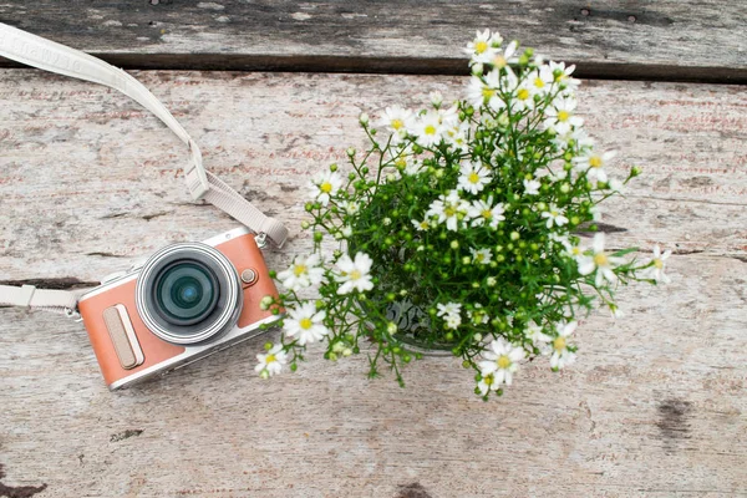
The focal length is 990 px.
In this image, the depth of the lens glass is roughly 589 millimetres.
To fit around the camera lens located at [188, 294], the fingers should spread 62 millimetres.
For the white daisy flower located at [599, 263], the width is 22 millimetres.
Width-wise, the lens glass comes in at 37 millimetres.
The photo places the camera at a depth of 580 millimetres.
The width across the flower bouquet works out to 198 millimetres.
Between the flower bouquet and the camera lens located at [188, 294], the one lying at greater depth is the camera lens.
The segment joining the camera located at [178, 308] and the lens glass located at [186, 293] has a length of 12 millimetres.
